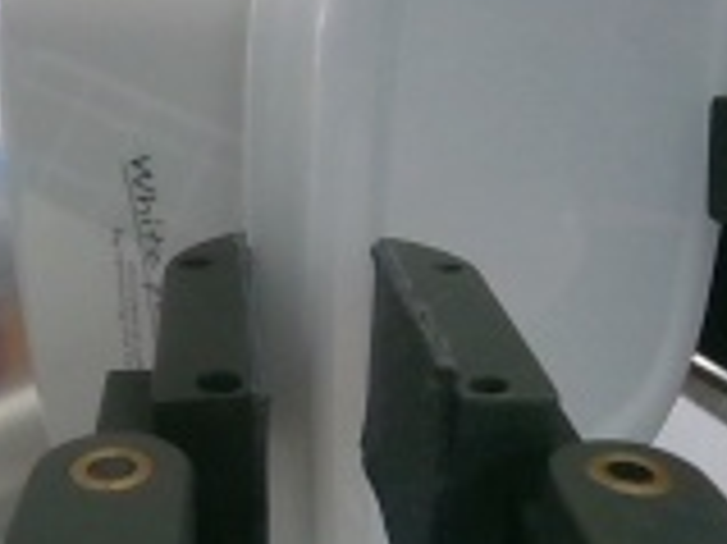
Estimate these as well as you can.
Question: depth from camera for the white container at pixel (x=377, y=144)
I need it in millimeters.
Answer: 129 mm

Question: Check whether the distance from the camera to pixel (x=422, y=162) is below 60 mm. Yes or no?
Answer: no

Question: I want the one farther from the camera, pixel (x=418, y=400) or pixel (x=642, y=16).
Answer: pixel (x=642, y=16)

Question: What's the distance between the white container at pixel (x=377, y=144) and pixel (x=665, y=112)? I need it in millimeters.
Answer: 75 mm

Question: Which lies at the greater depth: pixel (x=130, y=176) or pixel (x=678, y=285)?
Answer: pixel (x=678, y=285)

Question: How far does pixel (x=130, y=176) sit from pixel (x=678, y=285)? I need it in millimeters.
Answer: 111 mm

